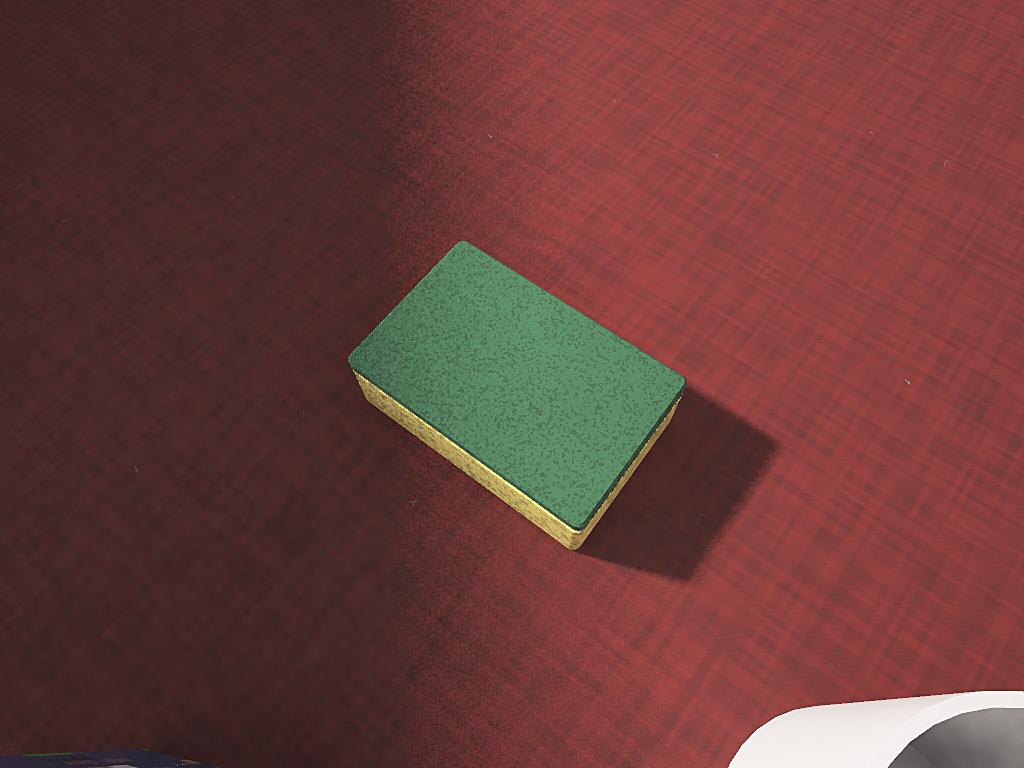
As far as I can tell, the sponge located at <518, 390> is 9.3 inches from the camera.
The breadth of the sponge located at <518, 390> is about 2.7 inches.
End to end, the sponge located at <518, 390> spans about 3.9 inches.
